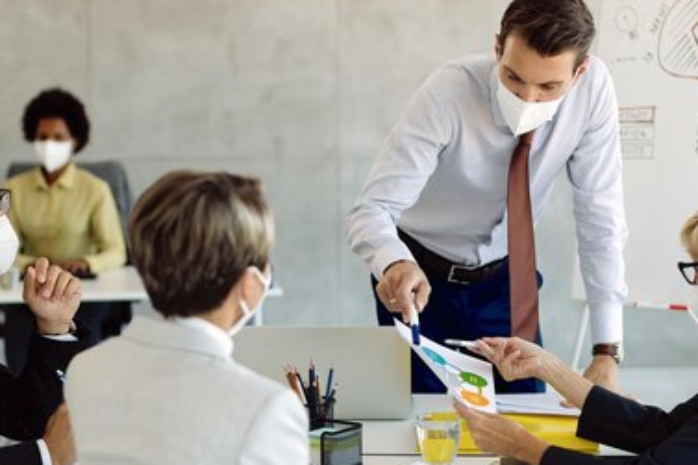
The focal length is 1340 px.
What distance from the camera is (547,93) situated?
2939 mm

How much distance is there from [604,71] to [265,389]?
5.95 ft

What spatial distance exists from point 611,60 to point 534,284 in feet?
6.49

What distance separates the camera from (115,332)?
5.49m

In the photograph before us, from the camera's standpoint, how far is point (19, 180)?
547cm

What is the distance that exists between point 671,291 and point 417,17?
2308 millimetres

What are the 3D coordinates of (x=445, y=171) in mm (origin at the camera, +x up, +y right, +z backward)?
(145, 228, -3210)

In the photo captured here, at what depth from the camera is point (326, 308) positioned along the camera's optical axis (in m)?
6.69

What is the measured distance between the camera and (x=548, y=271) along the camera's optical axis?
21.8 ft

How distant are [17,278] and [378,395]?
8.87 feet

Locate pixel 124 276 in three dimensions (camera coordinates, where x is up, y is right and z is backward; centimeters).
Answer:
(-17, -87, -518)

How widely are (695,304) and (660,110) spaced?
2.62m

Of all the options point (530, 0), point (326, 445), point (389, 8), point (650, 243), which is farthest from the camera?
point (389, 8)

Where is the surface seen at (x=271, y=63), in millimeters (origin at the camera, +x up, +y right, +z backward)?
(818, -379, -6559)

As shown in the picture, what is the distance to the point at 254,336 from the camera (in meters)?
2.65

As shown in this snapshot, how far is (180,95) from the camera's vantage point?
6579mm

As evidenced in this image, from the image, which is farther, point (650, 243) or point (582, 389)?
point (650, 243)

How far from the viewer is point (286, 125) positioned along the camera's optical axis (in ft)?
21.6

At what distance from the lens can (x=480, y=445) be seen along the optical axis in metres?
2.32

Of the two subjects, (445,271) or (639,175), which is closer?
(445,271)

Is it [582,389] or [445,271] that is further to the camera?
[445,271]

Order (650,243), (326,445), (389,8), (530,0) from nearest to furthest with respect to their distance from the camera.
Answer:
(326,445) < (530,0) < (650,243) < (389,8)

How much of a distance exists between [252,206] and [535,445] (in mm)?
758
